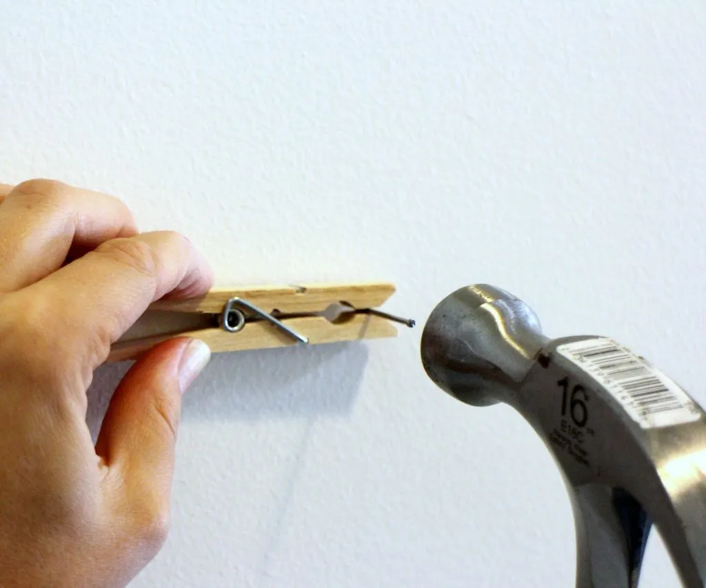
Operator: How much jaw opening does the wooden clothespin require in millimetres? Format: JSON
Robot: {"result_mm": 15}
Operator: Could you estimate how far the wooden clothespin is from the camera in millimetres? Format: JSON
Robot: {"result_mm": 264}
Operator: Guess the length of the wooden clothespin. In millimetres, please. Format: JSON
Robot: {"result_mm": 76}
